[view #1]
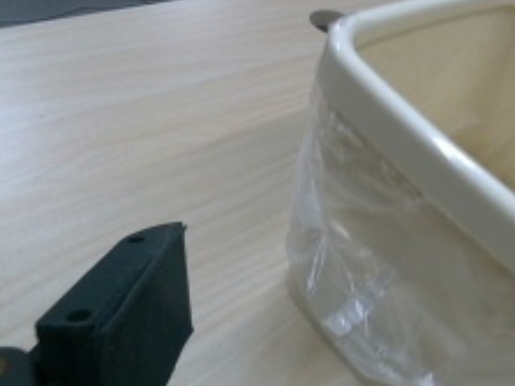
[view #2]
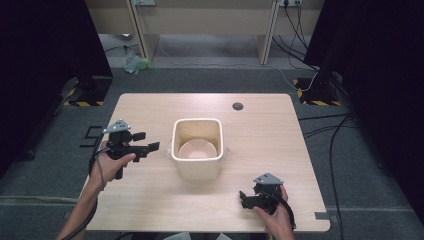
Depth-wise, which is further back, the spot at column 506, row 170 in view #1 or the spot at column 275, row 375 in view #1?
spot at column 506, row 170 in view #1
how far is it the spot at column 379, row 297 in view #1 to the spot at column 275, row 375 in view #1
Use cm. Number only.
8.8
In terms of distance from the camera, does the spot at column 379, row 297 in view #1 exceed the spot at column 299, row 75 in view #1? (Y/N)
N.
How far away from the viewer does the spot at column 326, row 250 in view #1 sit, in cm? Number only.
19.6
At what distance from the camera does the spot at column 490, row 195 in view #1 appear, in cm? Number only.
13.5
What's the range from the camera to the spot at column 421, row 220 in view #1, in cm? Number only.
16.2
